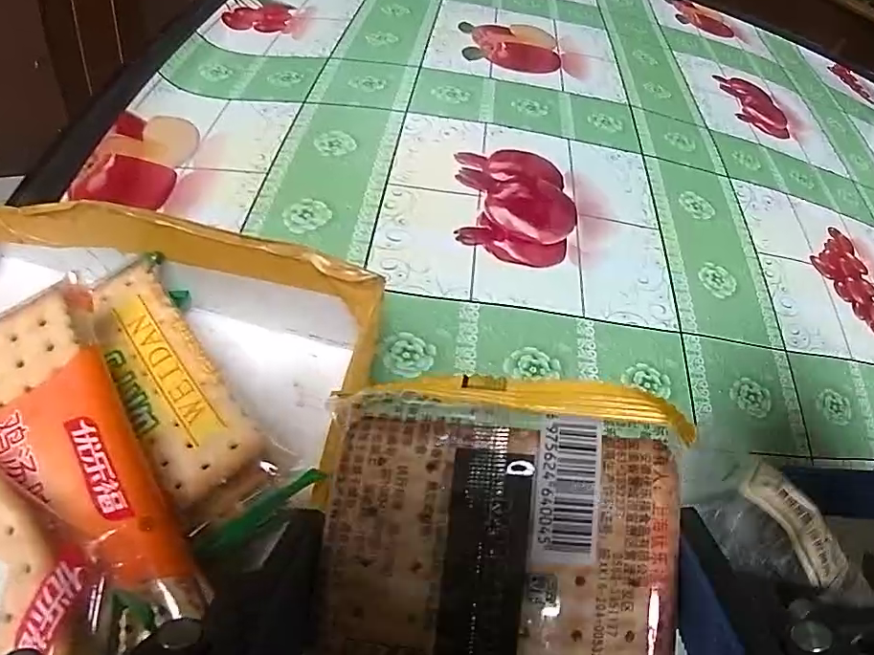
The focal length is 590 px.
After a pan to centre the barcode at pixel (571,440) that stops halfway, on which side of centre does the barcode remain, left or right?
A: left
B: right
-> B
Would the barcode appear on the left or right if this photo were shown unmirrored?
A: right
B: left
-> A
